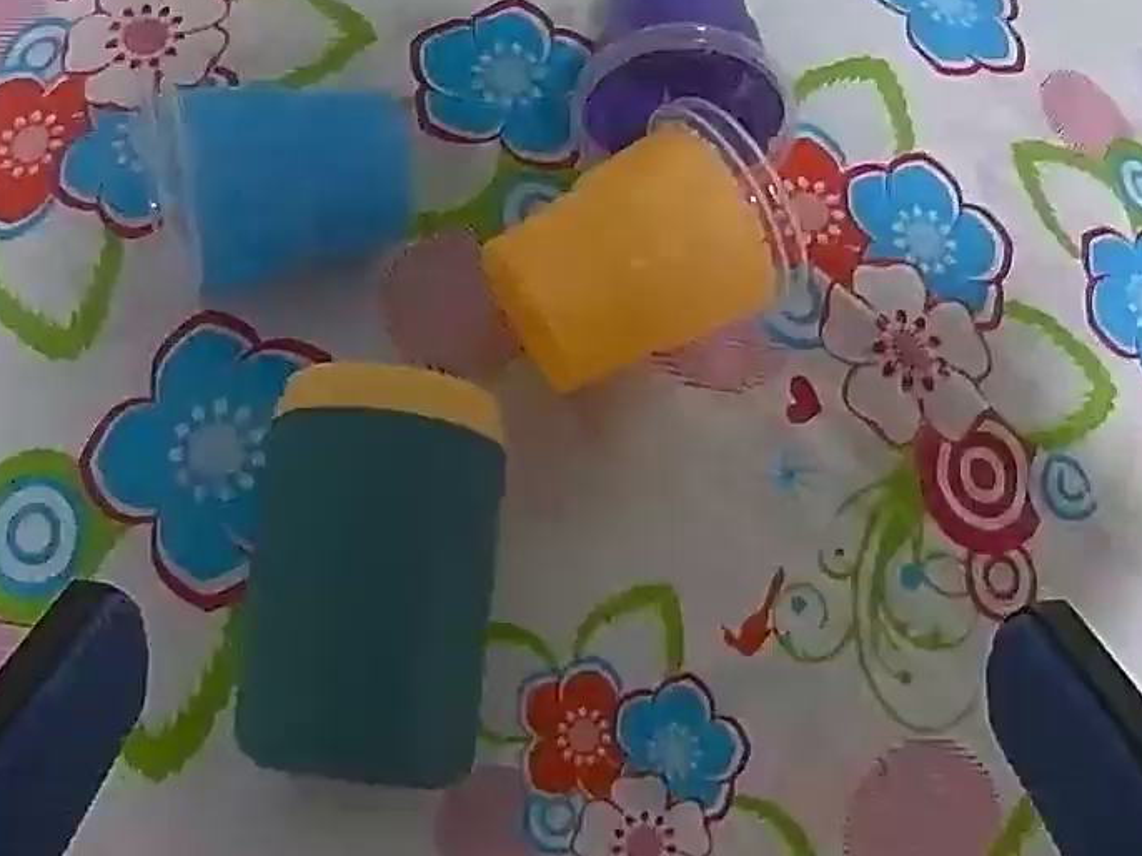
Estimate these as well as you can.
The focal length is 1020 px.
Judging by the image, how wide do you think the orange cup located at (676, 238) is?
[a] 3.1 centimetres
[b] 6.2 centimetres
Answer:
[b] 6.2 centimetres
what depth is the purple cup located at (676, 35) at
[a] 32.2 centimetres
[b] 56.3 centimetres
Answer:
[a] 32.2 centimetres
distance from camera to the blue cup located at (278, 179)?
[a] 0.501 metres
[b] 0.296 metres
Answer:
[b] 0.296 metres
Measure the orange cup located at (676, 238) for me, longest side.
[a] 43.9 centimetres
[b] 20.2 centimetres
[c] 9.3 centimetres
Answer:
[c] 9.3 centimetres
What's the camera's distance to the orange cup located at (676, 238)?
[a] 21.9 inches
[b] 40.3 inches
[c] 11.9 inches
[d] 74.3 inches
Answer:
[c] 11.9 inches
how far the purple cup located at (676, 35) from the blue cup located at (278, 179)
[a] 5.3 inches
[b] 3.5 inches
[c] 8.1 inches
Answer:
[a] 5.3 inches
